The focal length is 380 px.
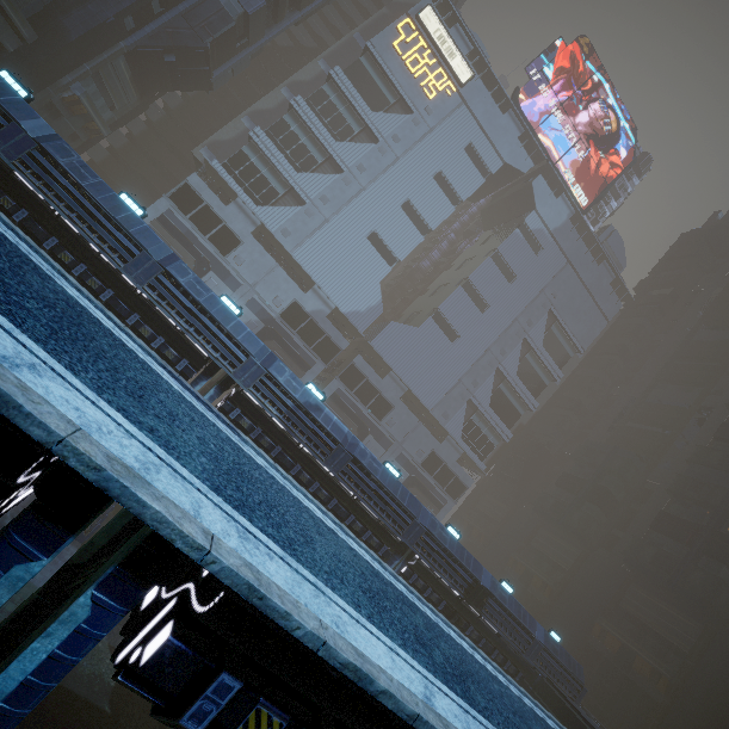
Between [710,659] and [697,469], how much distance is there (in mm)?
16230

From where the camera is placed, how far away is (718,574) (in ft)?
102

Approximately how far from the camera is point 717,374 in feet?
154

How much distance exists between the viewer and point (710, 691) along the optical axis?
28.4m

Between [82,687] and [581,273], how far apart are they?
64.6 m

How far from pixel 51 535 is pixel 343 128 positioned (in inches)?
1986

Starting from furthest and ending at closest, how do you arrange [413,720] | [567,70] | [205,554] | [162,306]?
[567,70], [162,306], [413,720], [205,554]

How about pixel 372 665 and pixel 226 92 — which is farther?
pixel 226 92

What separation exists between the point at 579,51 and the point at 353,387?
56807 millimetres

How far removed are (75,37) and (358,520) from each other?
134 feet

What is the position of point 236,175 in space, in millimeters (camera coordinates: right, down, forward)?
(-13666, -20196, 41268)

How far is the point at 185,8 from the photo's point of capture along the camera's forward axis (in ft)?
111

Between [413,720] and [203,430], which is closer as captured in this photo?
[413,720]

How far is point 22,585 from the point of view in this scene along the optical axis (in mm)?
3019

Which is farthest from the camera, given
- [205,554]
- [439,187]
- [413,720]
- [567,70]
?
[567,70]

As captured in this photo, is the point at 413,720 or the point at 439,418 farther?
the point at 439,418

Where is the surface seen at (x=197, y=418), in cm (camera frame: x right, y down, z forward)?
(-251, 81, 579)

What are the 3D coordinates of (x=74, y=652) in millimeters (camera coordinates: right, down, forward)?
(-2378, 2363, 3172)

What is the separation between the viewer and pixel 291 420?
18.2 meters

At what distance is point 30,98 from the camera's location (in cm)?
1580

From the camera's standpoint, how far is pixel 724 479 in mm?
35310

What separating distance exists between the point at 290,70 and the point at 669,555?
75214mm

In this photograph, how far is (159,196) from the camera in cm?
5244
